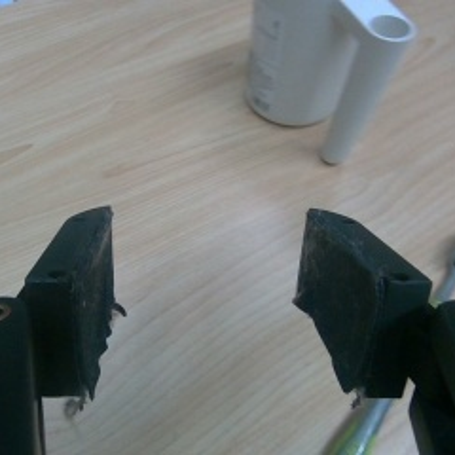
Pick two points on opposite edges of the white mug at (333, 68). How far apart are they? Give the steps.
True size ≈ 9.0 cm
Endpoints: (252, 24), (380, 94)
Size in pixels = √((380 - 252)² + (94 - 24)²) = 146 px
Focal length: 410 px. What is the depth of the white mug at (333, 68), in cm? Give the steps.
Depth = focal length × true size / size in pixels = 410 × 9.0 / 146 = 25.3 cm
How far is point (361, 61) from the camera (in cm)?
21.3
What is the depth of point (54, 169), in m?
0.285
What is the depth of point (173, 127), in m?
0.303
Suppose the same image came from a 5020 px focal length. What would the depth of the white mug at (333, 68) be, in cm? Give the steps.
Depth = focal length × true size / size in pixels = 5020 × 9.0 / 146 = 309.5 cm
